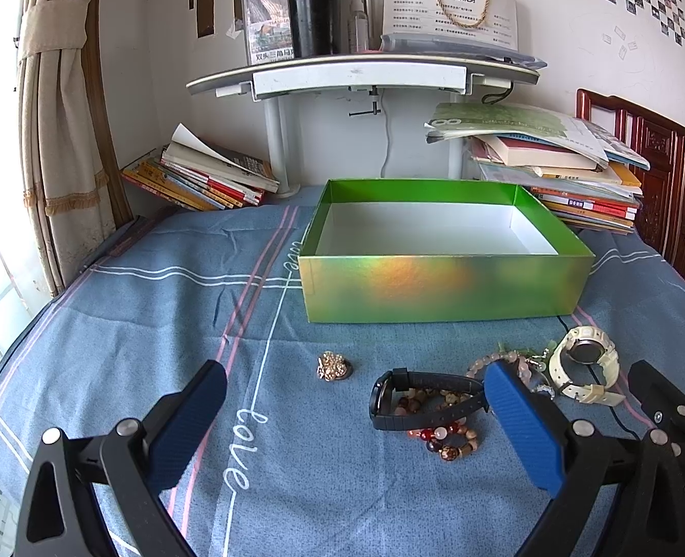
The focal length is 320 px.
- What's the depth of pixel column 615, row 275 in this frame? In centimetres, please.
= 29.0
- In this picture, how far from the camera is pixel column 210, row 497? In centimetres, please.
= 15.5
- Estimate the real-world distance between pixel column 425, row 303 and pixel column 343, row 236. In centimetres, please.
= 18.0
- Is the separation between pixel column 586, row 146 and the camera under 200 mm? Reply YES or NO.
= NO
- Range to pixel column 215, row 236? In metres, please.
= 0.463
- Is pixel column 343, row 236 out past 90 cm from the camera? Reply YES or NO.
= NO
